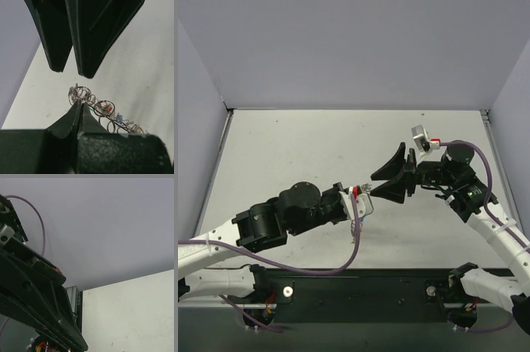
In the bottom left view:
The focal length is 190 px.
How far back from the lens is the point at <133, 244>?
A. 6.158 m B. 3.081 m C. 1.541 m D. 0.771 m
D. 0.771 m
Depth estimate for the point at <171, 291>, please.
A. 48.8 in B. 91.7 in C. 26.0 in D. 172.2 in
C. 26.0 in
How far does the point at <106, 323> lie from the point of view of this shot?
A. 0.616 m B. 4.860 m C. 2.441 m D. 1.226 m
A. 0.616 m
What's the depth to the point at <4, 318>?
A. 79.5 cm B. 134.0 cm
A. 79.5 cm
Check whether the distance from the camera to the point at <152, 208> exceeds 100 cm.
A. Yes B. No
B. No
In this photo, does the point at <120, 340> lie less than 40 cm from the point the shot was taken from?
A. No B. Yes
A. No
